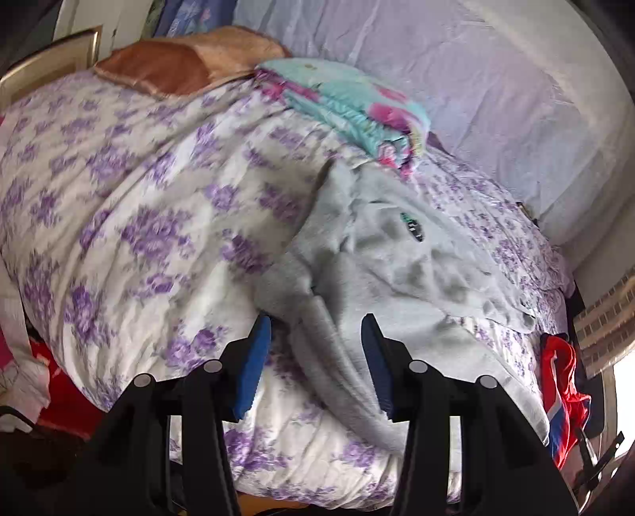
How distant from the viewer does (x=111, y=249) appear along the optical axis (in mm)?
152

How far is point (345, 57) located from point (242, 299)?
90.7 cm

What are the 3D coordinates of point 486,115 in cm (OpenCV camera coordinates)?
(61.0, -51.8, 59.5)

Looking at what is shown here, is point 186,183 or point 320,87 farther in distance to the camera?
point 320,87

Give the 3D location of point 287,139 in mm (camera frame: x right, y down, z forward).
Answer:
(-49, -207, 380)

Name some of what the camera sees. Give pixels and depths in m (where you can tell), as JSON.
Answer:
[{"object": "purple-flowered bed quilt", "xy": [139, 222], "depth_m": 0.181}, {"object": "folded turquoise floral blanket", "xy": [357, 107], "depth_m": 0.451}, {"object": "soft grey fleece pants", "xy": [397, 278]}]

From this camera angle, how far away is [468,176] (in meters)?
0.71

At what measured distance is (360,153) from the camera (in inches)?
18.64

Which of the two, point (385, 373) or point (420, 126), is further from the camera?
point (420, 126)

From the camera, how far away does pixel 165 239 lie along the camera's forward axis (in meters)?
0.19

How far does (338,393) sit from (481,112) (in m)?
0.95

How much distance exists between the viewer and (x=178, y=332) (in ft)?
0.49

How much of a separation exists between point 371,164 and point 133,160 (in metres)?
0.42

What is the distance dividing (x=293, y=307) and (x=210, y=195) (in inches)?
6.10

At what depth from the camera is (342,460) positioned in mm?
152

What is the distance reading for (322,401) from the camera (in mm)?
172

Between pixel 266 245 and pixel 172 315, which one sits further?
pixel 266 245

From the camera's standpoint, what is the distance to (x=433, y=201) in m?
0.53
